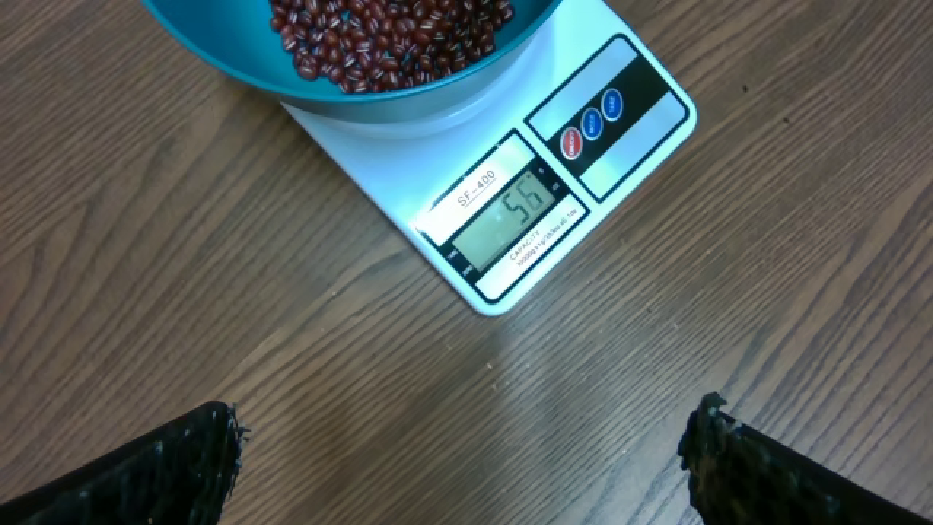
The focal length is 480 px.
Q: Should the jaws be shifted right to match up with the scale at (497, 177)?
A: Yes
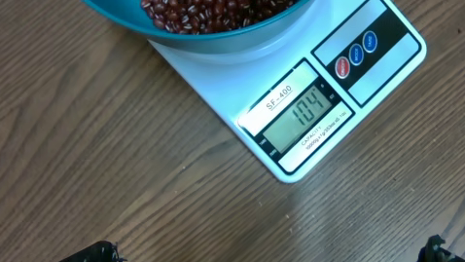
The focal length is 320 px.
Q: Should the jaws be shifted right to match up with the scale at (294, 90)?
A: Yes
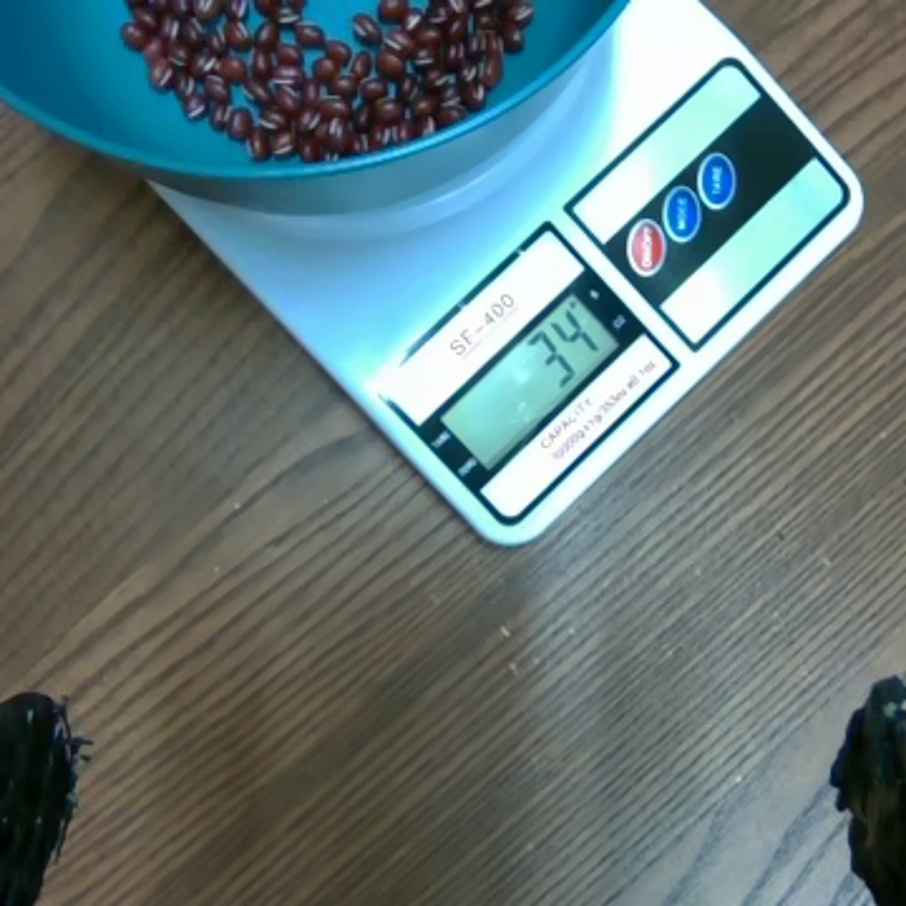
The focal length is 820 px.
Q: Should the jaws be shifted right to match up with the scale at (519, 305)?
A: Yes
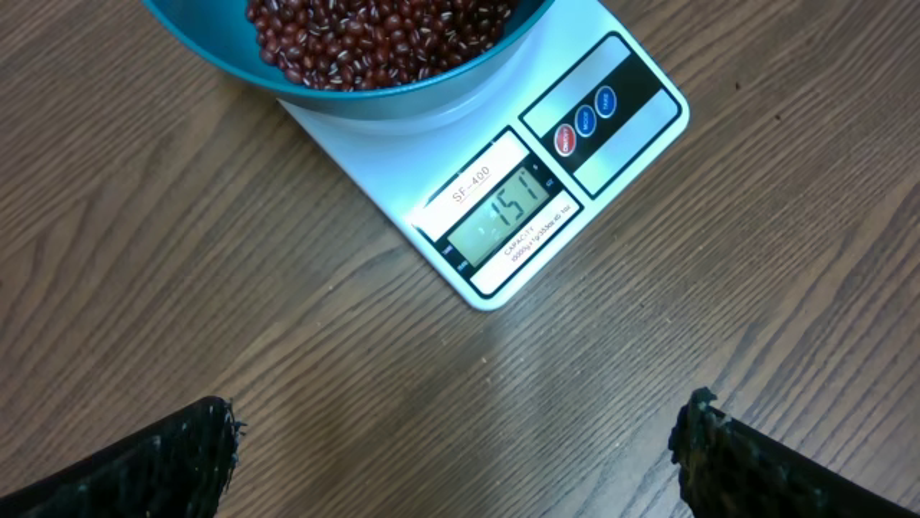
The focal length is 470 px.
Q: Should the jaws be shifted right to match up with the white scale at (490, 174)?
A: Yes
